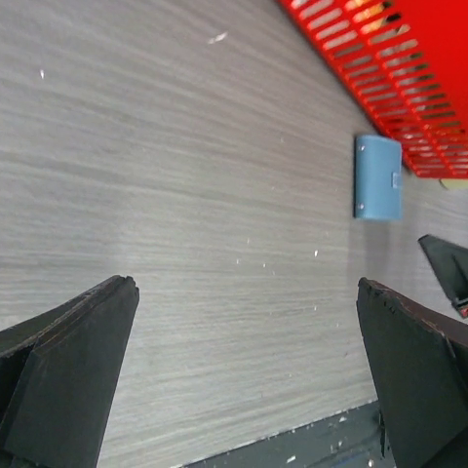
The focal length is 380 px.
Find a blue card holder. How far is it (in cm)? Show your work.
Location: (376, 153)
Endpoints: (377, 136), (377, 219)
Size in the image = 219 - 136 = 83 px
True size ≈ 10.5 cm
Depth = focal length * true size / size in the image = 380 * 10.5 / 83 = 48.1 cm
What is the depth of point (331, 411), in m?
0.46
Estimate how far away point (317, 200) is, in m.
0.43
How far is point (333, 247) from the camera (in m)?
0.46
